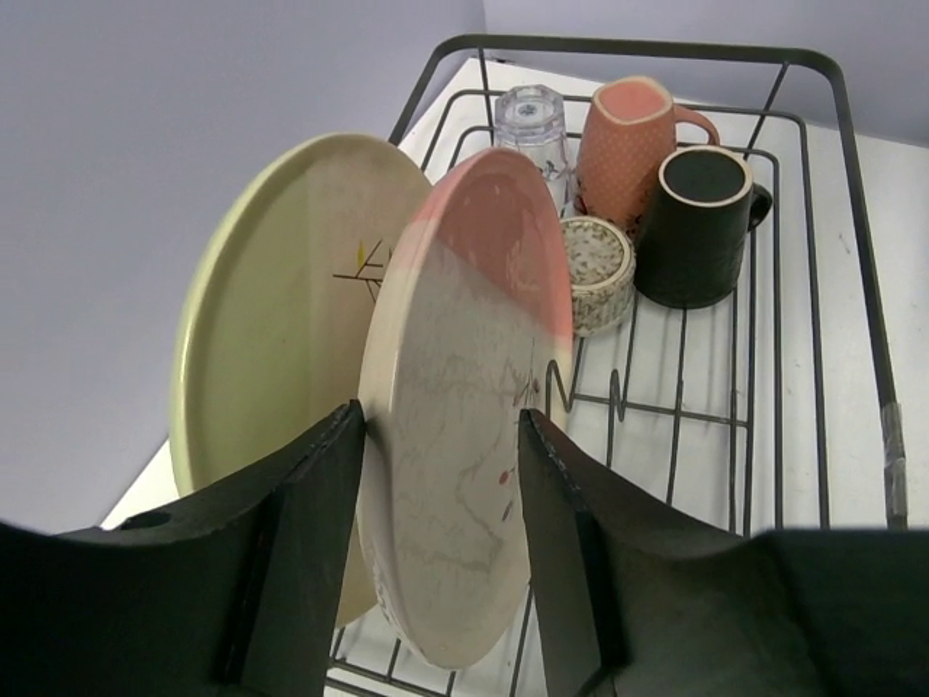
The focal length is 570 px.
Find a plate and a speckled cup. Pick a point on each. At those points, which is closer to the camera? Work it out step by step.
Plate: at (472, 312), depth ≈ 21.5 cm
Speckled cup: at (601, 257), depth ≈ 34.2 cm
Comparison: 21.5 < 34.2
Closer to the camera: plate
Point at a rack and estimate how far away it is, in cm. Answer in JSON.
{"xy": [762, 417], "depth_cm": 34.2}
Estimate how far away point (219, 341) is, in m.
0.175
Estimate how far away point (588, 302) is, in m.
0.330
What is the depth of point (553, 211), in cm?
28.0
